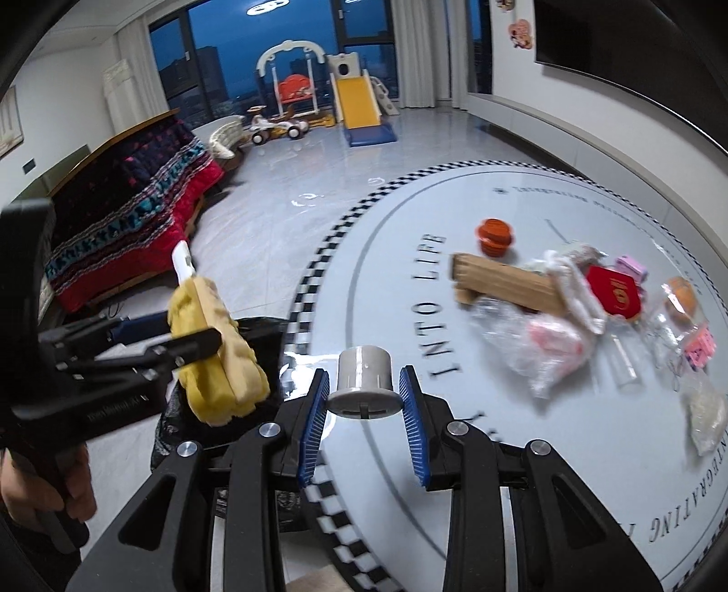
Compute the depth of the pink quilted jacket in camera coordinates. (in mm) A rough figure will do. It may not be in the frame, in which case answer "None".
None
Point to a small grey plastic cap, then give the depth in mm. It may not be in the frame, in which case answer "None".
(364,382), 105 millimetres
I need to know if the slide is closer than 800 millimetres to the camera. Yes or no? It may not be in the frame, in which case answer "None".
No
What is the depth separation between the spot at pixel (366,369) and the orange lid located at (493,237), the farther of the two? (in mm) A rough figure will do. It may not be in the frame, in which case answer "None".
Approximately 157 millimetres
